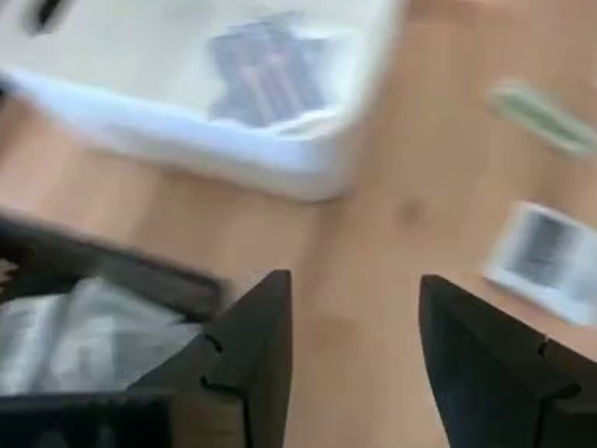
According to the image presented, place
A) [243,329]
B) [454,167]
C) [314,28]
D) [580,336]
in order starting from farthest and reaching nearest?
[314,28] > [454,167] > [580,336] > [243,329]

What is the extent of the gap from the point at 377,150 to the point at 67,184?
185mm

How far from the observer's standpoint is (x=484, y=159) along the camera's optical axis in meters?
0.275

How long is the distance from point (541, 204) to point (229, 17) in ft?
0.734

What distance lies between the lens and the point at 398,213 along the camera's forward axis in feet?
0.887

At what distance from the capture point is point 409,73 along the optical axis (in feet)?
0.992

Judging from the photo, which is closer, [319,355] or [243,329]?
[243,329]

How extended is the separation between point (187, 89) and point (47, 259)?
128mm

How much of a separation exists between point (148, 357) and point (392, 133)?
17.6 centimetres

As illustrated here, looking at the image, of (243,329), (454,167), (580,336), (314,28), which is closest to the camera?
(243,329)

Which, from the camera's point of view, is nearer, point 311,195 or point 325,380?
point 325,380

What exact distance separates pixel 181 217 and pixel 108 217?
0.044 m

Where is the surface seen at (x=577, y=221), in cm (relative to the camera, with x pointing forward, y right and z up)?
(25.4, 14.4, 0.1)

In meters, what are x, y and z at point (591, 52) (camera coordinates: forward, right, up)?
(0.291, 0.176, 0.103)

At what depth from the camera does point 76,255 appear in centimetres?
24.0

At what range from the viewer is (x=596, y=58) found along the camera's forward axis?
0.289 meters

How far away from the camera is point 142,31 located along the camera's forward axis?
0.333 m

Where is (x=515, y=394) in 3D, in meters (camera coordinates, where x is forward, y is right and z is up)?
(0.066, 0.028, -0.022)

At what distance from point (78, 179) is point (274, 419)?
262 millimetres

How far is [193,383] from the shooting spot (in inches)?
2.44

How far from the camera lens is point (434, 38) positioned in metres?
0.310

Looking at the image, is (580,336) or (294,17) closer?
(580,336)

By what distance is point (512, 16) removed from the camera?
1.010 feet
